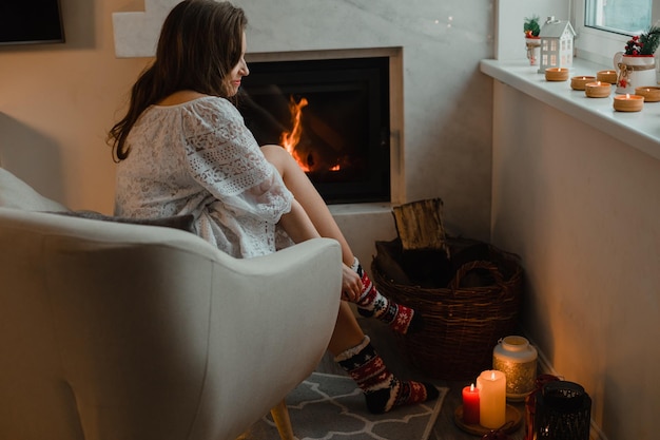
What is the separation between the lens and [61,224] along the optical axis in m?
1.48

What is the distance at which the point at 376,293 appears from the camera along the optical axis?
2.47 meters

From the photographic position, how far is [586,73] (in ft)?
8.54

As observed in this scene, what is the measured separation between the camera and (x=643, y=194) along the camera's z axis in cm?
186

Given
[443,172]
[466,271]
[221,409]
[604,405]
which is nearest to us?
[221,409]

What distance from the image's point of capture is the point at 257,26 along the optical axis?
113 inches

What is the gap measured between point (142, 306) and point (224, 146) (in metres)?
0.65

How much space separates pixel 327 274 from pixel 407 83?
124cm

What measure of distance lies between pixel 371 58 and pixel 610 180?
3.98 feet

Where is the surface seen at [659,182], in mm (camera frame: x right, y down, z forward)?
(650, -75, 1779)

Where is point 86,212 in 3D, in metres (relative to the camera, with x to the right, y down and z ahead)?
(-0.48, -0.01, 1.77)

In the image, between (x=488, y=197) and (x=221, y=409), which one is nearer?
(x=221, y=409)

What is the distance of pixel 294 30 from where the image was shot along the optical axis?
2.88 meters

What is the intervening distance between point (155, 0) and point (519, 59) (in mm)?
1173

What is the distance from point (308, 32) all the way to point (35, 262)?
1.58 m

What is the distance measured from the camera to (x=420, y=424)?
2391 millimetres

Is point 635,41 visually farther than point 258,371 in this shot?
Yes

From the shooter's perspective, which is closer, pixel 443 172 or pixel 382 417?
pixel 382 417

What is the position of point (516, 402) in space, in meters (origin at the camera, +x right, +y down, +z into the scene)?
(0.51, 0.50, 2.48)

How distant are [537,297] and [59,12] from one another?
1.76 metres

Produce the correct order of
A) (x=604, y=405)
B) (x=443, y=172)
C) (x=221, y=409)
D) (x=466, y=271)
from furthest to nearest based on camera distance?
1. (x=443, y=172)
2. (x=466, y=271)
3. (x=604, y=405)
4. (x=221, y=409)

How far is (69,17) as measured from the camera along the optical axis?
2975 mm

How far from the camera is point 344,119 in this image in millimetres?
3135
